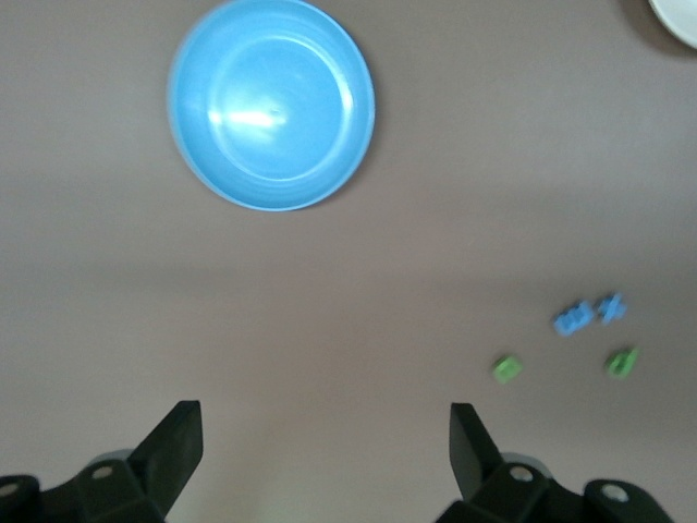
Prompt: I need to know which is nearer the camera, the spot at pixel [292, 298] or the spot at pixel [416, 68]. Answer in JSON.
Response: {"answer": "spot at pixel [416, 68]"}

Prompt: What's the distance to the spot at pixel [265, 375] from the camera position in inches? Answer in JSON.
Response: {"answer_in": 20.2}

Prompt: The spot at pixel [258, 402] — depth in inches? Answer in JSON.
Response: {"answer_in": 20.6}

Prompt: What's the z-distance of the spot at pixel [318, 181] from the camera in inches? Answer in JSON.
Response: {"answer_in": 17.3}

